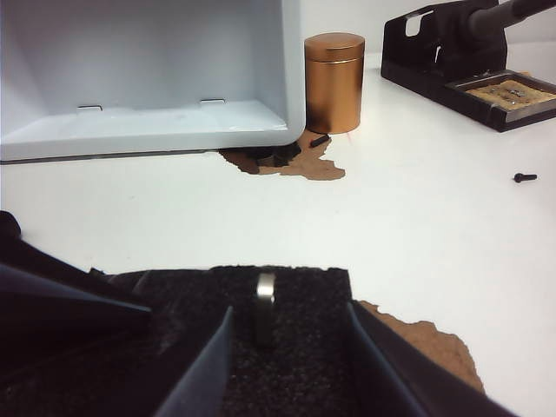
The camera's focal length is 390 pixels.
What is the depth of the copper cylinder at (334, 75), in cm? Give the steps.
True size ≈ 7.2 cm
Opposite edges: (334, 33), (334, 133)
Size in the image = 133 - 33 = 100 px
Depth = focal length × true size / size in the image = 390 × 7.2 / 100 = 28.1 cm
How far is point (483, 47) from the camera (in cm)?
33.0
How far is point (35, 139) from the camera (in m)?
0.283
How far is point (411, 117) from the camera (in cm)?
31.1
